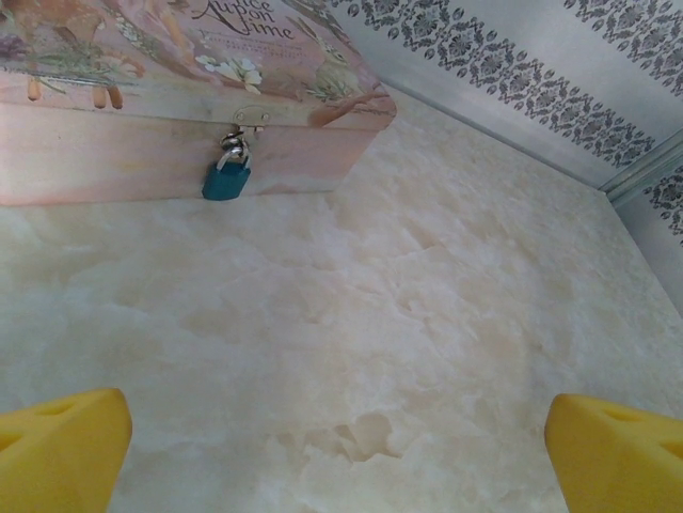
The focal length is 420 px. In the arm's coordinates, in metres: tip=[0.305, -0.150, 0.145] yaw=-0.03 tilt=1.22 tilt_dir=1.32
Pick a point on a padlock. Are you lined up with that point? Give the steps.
Padlock: pixel (226, 172)
Spot straight below the gripper: (176, 506)
Gap right in the image ≈ -0.023 m (measured in the arm's xy plane; from this camera angle, the point appears right of the landing spot)
Gap up in the image ≈ 0.168 m
Image right, in the arm's axes = (cos(yaw), sin(yaw)) = (cos(-0.03), sin(-0.03)) = (1.000, -0.030)
Image up, in the arm's axes = (-sin(yaw), cos(yaw)) = (0.030, 1.000)
Move = gap right * image right + gap up * image up = -0.023 * (1.000, -0.030) + 0.168 * (0.030, 1.000) = (-0.018, 0.169) m
Goal = tip + move = (0.305, -0.150) + (-0.018, 0.169) = (0.287, 0.019) m
Distance to move = sqrt((-0.018)^2 + 0.169^2) = 0.170 m
Lined up (within 0.02 m)? 0.170 >= 0.02, so no
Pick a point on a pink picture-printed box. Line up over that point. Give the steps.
Pink picture-printed box: pixel (161, 96)
Spot straight below the gripper: (176, 506)
Gap right in the image ≈ -0.068 m
Gap up in the image ≈ 0.150 m
Image right, in the arm's axes = (cos(yaw), sin(yaw)) = (cos(-0.03), sin(-0.03)) = (1.000, -0.030)
Image up, in the arm's axes = (-sin(yaw), cos(yaw)) = (0.030, 1.000)
Move = gap right * image right + gap up * image up = -0.068 * (1.000, -0.030) + 0.150 * (0.030, 1.000) = (-0.064, 0.152) m
Goal = tip + move = (0.305, -0.150) + (-0.064, 0.152) = (0.241, 0.002) m
Distance to move = sqrt((-0.064)^2 + 0.152^2) = 0.165 m
Lined up already (within 0.02 m)? 0.165 >= 0.02, so no
